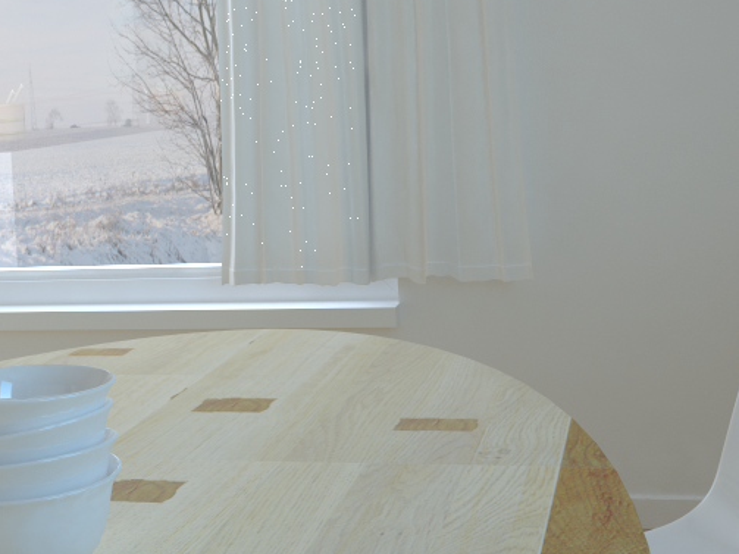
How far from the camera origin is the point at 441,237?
10.3 ft

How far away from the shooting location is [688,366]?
3180 mm

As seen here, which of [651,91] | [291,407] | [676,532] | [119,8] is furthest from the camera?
[119,8]

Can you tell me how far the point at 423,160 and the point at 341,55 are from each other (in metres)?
0.33

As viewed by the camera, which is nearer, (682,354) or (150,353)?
(150,353)

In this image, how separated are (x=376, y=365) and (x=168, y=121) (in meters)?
1.82

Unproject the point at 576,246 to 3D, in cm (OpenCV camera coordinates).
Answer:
(50, -8, 319)

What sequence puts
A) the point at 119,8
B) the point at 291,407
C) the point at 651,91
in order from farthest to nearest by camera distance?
the point at 119,8 → the point at 651,91 → the point at 291,407

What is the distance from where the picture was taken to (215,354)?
193cm

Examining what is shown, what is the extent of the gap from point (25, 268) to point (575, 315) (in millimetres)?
1509

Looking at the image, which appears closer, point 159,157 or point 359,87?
point 359,87

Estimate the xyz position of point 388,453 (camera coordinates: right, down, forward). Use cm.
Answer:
(2, 18, 140)

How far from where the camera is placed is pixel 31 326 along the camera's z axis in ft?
11.4

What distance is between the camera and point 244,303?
3.43 meters

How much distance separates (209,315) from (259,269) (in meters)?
0.20

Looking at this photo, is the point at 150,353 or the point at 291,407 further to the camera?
the point at 150,353

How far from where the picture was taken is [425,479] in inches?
51.4

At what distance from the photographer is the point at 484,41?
3.09 meters

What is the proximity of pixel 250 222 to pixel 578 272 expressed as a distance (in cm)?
81

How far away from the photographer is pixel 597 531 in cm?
115

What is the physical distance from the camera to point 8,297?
3.60 m

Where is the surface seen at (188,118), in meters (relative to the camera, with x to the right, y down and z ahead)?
(-0.48, -0.42, 3.44)

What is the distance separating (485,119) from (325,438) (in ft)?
5.82
